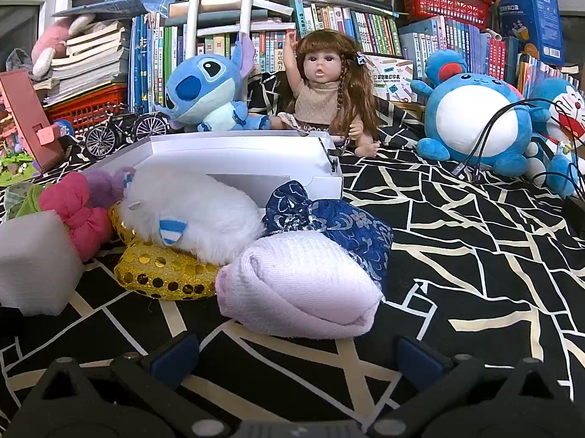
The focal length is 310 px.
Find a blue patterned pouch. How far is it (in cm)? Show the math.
Pixel: (365, 236)
Opposite edges: (269, 200), (388, 257)
Apparent size = sqrt((388 - 269)^2 + (257 - 200)^2) = 132 px
True size ≈ 8.6 cm
Depth = focal length * true size / apparent size = 310 * 8.6 / 132 = 20.2 cm
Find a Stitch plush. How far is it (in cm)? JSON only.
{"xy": [204, 87], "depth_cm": 43.9}
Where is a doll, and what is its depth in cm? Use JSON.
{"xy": [330, 81], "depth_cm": 46.5}
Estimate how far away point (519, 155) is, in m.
0.41
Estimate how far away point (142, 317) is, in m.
0.17
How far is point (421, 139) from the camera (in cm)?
49.7
